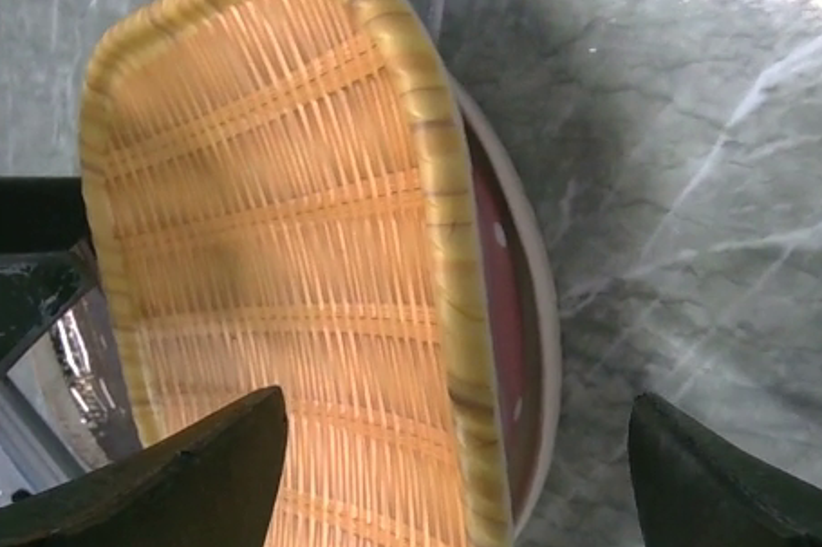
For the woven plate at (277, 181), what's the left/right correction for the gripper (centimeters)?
5.5 centimeters to the left
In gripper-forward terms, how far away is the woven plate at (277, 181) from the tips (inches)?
3.3 inches
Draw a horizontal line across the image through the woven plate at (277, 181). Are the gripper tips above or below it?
below
